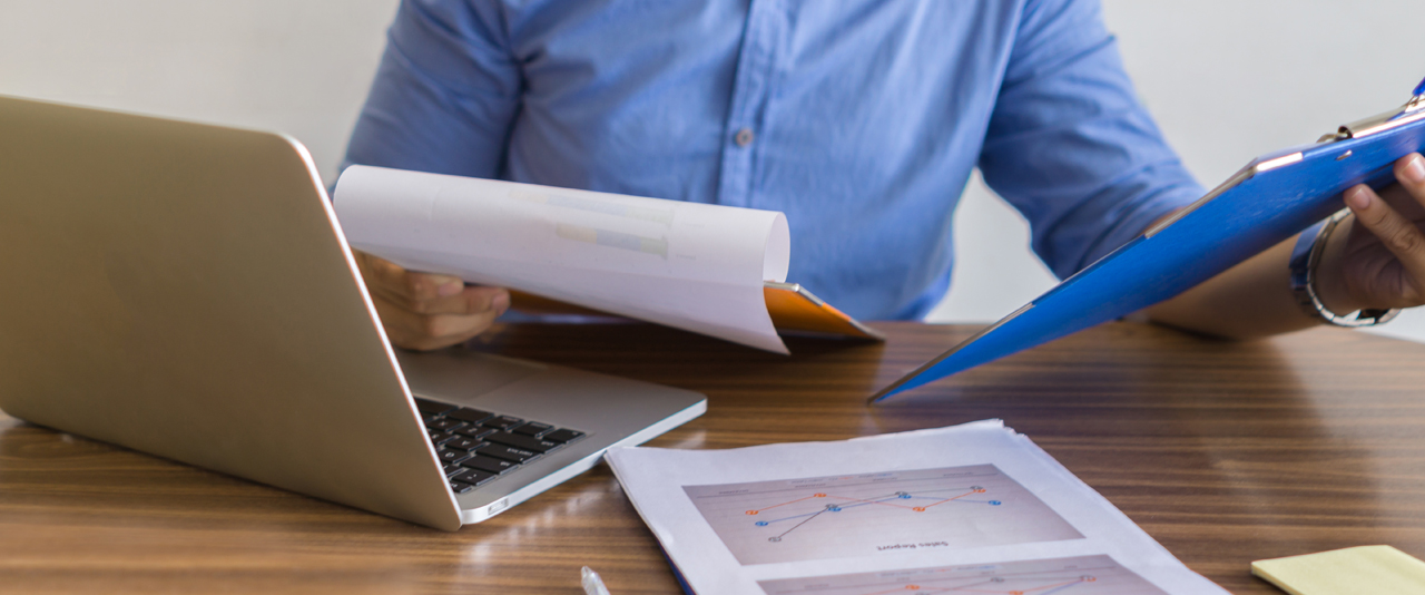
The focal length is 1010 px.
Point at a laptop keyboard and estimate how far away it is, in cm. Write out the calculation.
Location: (487, 442)
Endpoints: (431, 438), (581, 437)
Size in the image = √((581 − 431)² + (438 − 437)²) = 150 px
Physical size ≈ 6.4 cm
Depth = focal length × physical size ÷ size in the image = 1010 × 6.4 ÷ 150 = 43.1 cm
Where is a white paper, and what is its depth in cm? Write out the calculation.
Location: (578, 247)
Endpoints: (334, 200), (783, 278)
Size in the image = √((783 − 334)² + (278 − 200)²) = 456 px
Physical size ≈ 19.7 cm
Depth = focal length × physical size ÷ size in the image = 1010 × 19.7 ÷ 456 = 43.6 cm
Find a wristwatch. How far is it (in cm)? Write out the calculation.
Location: (1308, 278)
Endpoints: (1301, 233), (1353, 325)
Size in the image = √((1353 − 1301)² + (325 − 233)²) = 106 px
Physical size ≈ 5.9 cm
Depth = focal length × physical size ÷ size in the image = 1010 × 5.9 ÷ 106 = 56.2 cm
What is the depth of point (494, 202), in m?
0.443
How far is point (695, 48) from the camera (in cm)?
75.1
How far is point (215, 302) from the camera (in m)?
0.336
